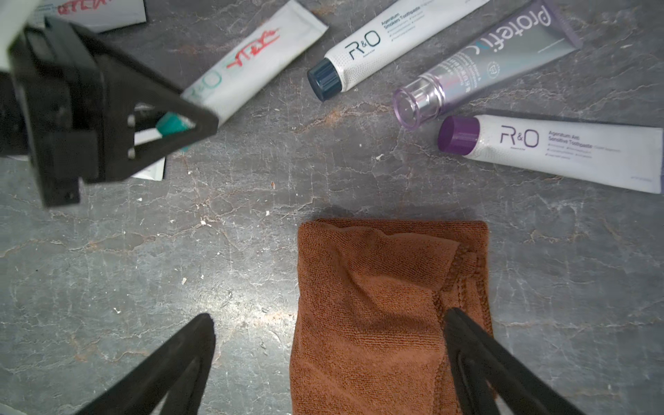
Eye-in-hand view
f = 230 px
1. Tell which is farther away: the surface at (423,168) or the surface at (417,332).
surface at (423,168)
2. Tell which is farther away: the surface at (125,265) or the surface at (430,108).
surface at (125,265)
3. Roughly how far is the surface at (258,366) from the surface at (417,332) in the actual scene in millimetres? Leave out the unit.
144
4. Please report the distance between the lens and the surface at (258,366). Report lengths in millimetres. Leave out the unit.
211
